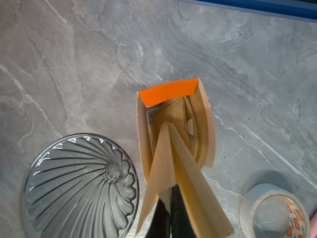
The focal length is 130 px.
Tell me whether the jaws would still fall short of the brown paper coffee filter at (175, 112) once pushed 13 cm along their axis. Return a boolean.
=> False
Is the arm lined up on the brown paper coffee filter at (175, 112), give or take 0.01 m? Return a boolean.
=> False
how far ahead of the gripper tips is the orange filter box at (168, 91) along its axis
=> About 4.8 cm, forward only.
